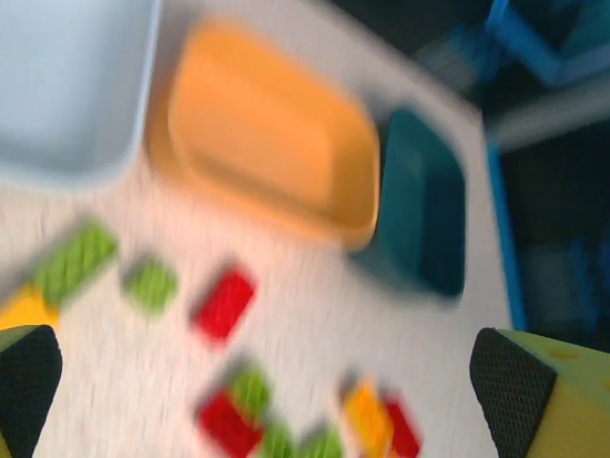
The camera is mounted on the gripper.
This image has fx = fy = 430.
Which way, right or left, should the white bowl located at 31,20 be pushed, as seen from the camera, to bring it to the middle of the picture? right
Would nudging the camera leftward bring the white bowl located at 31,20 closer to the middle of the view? yes
